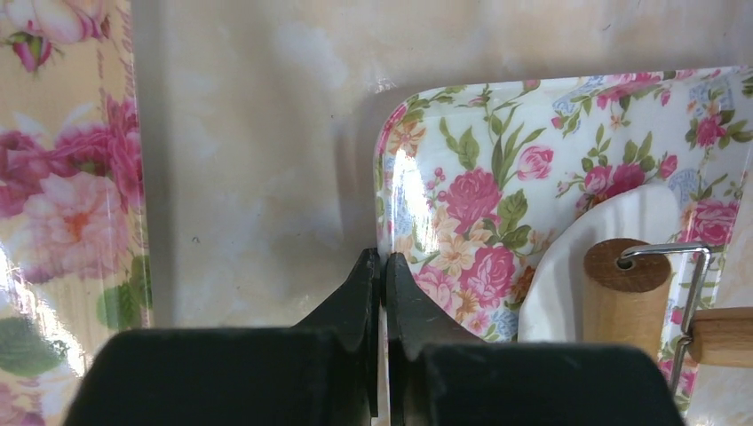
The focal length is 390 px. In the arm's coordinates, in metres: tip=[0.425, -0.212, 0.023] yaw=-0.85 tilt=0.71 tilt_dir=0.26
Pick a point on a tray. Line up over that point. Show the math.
Tray: at (74, 286)
Spot straight below the gripper: (378, 258)
Offset right in the picture ≈ -0.099 m
Offset up in the picture ≈ 0.006 m, after correcting for the viewing angle (in raw pixels, the point is below the landing spot)
Picture right, in the arm's axes = (cos(yaw), sin(yaw)) = (cos(-0.85), sin(-0.85)) = (0.660, -0.751)
Picture up, in the arm's axes = (-sin(yaw), cos(yaw)) = (0.751, 0.660)
Move = offset right * picture right + offset up * picture up = -0.099 * (0.660, -0.751) + 0.006 * (0.751, 0.660) = (-0.061, 0.078) m
Goal = tip + move = (0.425, -0.212) + (-0.061, 0.078) = (0.364, -0.134) m
Distance to move = sqrt((-0.061)^2 + 0.078^2) = 0.099 m
Lined up before moving (within 0.02 m)? 0.099 >= 0.02, so no
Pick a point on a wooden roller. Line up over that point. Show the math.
Wooden roller: at (626, 288)
Spot straight below the gripper: (378, 258)
Offset right in the picture ≈ 0.094 m
Offset up in the picture ≈ -0.012 m
Picture right, in the arm's axes = (cos(yaw), sin(yaw)) = (cos(-0.85), sin(-0.85)) = (0.660, -0.751)
Picture up, in the arm's axes = (-sin(yaw), cos(yaw)) = (0.751, 0.660)
Move = offset right * picture right + offset up * picture up = 0.094 * (0.660, -0.751) + (-0.012) * (0.751, 0.660) = (0.053, -0.079) m
Goal = tip + move = (0.425, -0.212) + (0.053, -0.079) = (0.478, -0.291) m
Distance to move = sqrt(0.053^2 + (-0.079)^2) = 0.095 m
Lined up before moving (within 0.02 m)? 0.095 >= 0.02, so no
